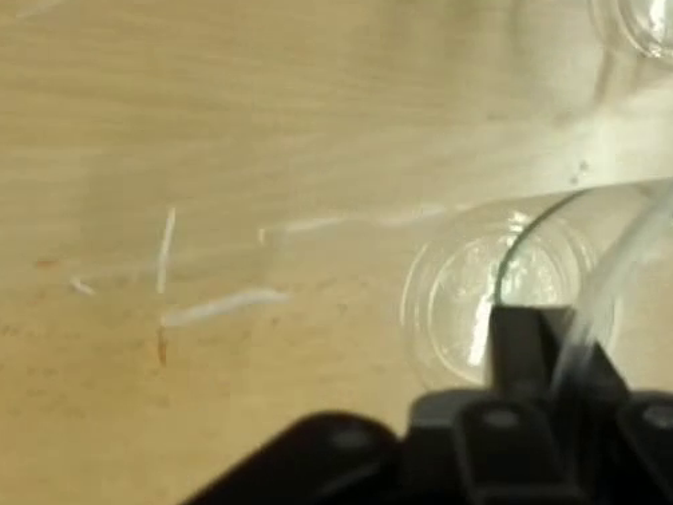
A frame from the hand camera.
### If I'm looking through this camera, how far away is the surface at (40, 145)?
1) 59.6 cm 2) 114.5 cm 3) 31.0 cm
3

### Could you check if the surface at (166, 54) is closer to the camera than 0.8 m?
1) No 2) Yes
2

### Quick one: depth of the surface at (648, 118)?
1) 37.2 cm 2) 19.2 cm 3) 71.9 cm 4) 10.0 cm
1

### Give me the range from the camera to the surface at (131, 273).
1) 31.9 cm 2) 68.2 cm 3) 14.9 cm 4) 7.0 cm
1

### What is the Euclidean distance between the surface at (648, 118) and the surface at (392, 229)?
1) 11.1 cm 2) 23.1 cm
1

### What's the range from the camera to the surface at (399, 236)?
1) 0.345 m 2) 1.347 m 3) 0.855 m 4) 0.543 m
1

